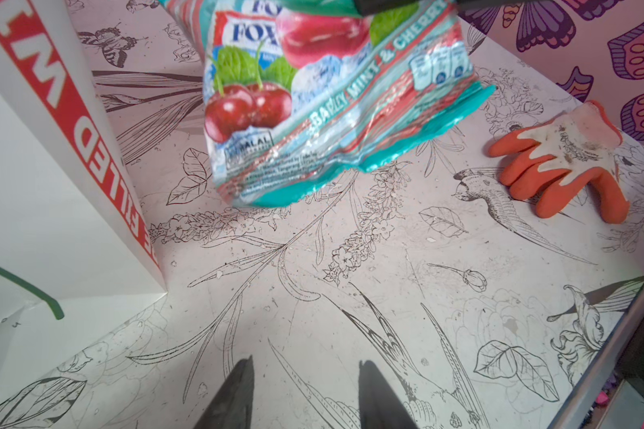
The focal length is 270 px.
Guess how far the teal packet @ (326,93) is from the lens. Give it in mm. Answer: Around 103 millimeters.
Under 700 millimeters from my fingertips to the orange glove @ (563,148)? True or false? Answer: True.
Move the end effector until it points at the teal packet @ (326,93) — how far in each direction, sideways and vertical, in mm? Answer: 7 millimeters to the right, 82 millimeters up.
